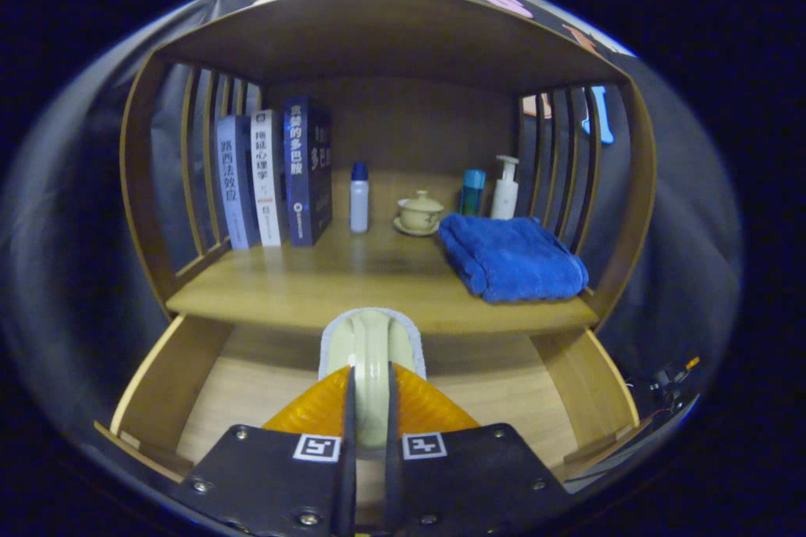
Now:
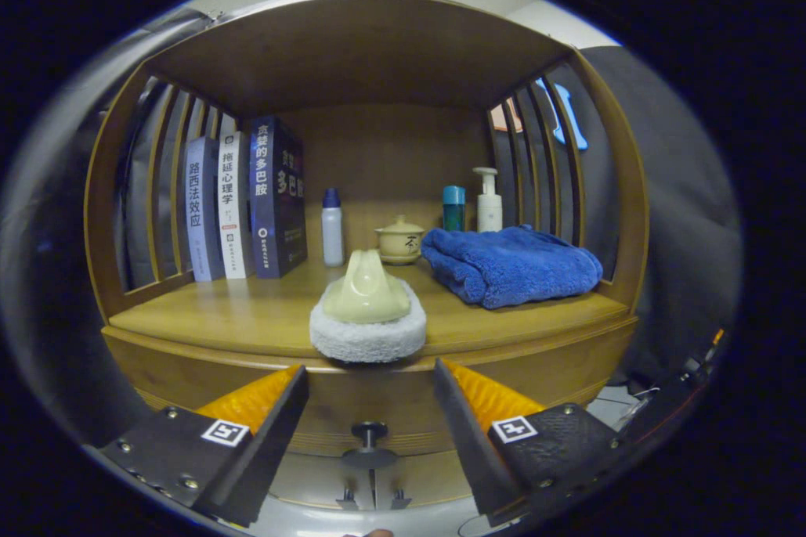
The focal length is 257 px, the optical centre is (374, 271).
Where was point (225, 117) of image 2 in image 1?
[250, 87]
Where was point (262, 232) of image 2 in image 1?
[297, 206]
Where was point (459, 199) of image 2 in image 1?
[479, 183]
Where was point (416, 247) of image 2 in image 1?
[434, 223]
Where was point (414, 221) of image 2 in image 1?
[435, 195]
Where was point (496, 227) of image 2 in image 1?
[508, 214]
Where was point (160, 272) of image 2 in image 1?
[202, 246]
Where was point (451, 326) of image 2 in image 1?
[454, 315]
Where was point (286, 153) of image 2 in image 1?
[317, 129]
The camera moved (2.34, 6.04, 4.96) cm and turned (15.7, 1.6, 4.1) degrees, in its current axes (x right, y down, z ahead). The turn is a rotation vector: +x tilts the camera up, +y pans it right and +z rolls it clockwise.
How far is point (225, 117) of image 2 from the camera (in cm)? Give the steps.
In image 1: (250, 87)
Lens distortion: too large to triangulate
Estimated depth ≈ 37.0 cm
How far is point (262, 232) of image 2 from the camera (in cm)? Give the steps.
In image 1: (297, 206)
Lens distortion: too large to triangulate
Estimated depth ≈ 31.9 cm
